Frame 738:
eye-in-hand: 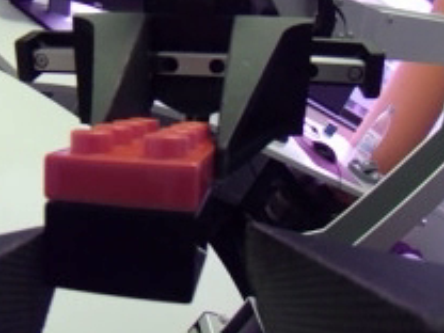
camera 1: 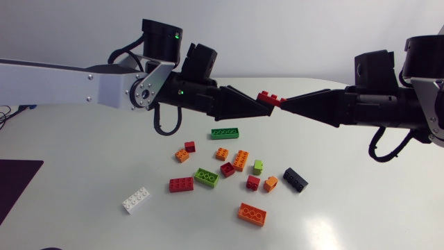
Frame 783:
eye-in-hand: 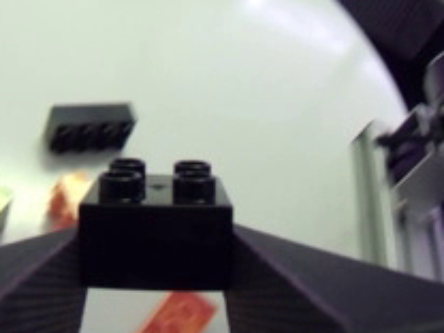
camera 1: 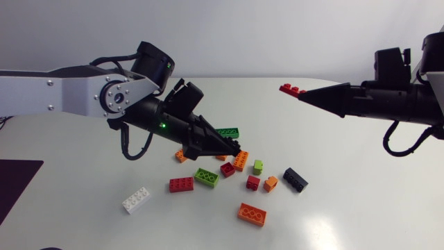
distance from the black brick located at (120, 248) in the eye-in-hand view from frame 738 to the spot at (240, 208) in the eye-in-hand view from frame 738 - 204.5 centimetres.
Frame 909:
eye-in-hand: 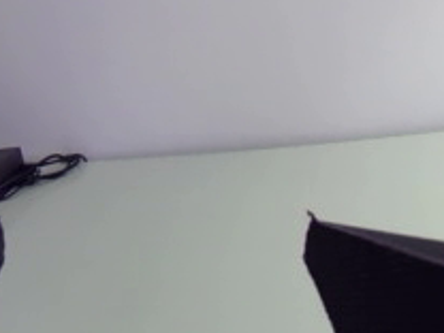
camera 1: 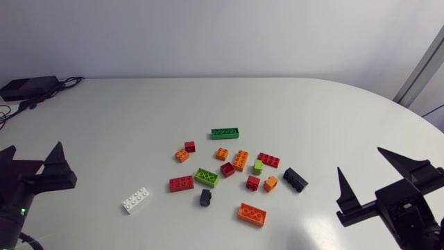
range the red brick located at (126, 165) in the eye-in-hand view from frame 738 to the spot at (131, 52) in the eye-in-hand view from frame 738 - 8.9 centimetres.
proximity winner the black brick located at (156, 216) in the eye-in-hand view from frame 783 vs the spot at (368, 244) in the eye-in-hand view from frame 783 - The black brick located at (156, 216) in the eye-in-hand view from frame 783.
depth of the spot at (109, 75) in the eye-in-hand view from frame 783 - 41.7 centimetres.
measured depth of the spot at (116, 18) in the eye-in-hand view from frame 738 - 18.1 centimetres.
